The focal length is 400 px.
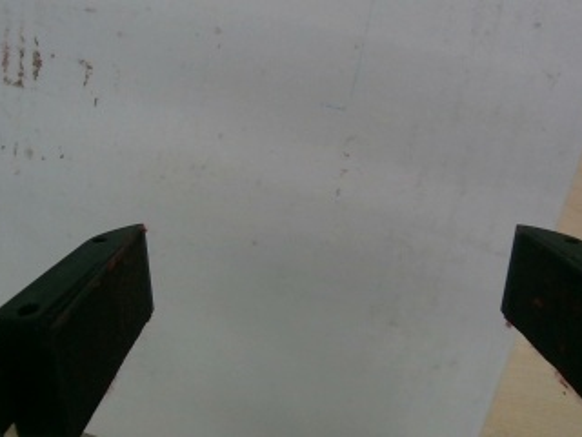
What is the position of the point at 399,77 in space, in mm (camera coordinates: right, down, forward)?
(62, -81, 227)

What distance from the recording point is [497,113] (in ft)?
0.732

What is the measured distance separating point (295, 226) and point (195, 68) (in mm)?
115

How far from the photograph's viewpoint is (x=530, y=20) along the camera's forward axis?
213 millimetres

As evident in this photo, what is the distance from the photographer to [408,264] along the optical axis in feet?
0.802

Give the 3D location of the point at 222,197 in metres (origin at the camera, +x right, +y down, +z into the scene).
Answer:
(-0.044, -0.013, 0.253)

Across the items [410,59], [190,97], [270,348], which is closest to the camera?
[410,59]

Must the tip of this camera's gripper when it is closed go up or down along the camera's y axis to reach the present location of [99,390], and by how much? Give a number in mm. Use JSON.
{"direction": "down", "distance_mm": 25}

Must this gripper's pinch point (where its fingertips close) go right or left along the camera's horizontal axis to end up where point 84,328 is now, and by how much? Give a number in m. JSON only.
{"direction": "left", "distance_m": 0.043}

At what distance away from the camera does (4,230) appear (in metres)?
0.277

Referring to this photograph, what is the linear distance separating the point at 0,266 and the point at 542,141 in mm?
365

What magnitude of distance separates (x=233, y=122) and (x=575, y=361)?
0.211m

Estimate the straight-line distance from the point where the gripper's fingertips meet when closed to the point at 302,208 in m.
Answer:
0.135

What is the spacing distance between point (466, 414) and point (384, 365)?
0.062 m

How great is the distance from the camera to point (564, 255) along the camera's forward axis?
74 mm

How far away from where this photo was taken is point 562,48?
213mm

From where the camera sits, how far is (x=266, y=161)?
24.5 cm

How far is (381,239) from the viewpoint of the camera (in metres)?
0.244

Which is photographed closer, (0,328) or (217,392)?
(0,328)

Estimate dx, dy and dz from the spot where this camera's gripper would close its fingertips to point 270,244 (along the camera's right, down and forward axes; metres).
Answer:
(-0.022, 0.010, 0.142)

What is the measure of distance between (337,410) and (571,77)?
0.807ft

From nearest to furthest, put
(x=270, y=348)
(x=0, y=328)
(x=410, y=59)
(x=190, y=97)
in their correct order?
1. (x=0, y=328)
2. (x=410, y=59)
3. (x=190, y=97)
4. (x=270, y=348)

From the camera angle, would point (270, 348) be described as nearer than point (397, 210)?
No

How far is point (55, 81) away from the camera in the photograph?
0.835 feet

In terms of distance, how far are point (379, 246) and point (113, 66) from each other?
0.201 m

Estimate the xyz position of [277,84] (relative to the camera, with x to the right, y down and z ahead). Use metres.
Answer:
(-0.008, -0.080, 0.237)

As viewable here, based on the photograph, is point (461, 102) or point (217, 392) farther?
point (217, 392)
